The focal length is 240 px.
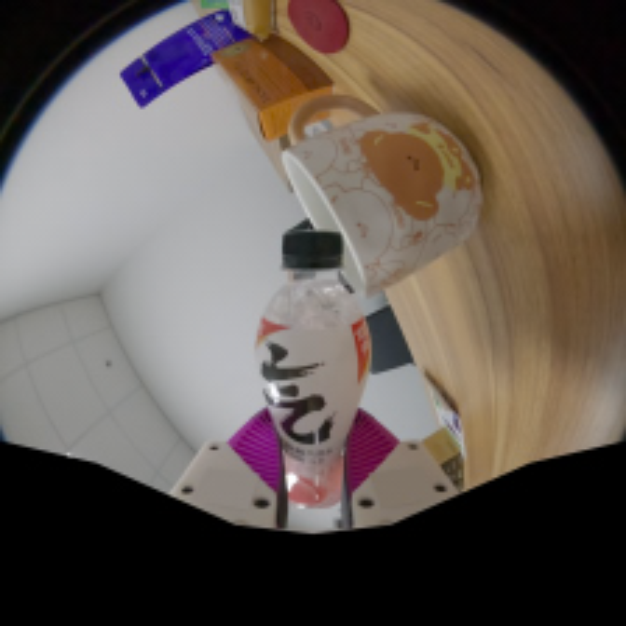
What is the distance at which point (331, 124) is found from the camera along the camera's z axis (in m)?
0.218

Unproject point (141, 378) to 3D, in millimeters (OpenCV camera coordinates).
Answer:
(-1529, 590, 1705)

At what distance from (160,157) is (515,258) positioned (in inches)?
50.85

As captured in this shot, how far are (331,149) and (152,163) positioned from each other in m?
1.224

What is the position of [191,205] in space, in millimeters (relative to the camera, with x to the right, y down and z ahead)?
(-842, -736, 1418)

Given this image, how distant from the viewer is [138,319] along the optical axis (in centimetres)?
159.7

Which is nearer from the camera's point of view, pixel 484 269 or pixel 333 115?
pixel 484 269

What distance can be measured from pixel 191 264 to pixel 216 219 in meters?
0.350

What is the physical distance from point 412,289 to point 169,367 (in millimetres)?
1935

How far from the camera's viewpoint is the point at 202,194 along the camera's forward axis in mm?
1402

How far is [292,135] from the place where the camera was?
112 mm

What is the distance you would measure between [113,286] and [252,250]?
1.343m

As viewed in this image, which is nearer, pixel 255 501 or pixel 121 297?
pixel 255 501

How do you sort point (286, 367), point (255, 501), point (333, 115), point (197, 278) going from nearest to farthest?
point (255, 501), point (286, 367), point (333, 115), point (197, 278)

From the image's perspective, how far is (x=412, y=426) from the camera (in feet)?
5.792

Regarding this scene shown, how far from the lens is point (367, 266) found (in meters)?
0.092

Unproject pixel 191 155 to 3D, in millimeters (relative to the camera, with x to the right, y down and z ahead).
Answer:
(-629, -809, 942)

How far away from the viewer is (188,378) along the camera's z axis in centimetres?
168.8

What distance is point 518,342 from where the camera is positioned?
4.79 inches

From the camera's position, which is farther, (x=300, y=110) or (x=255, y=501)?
(x=300, y=110)

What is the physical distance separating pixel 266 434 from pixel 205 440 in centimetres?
223.5

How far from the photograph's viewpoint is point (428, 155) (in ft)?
0.245

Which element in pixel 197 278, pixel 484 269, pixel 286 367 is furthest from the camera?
pixel 197 278
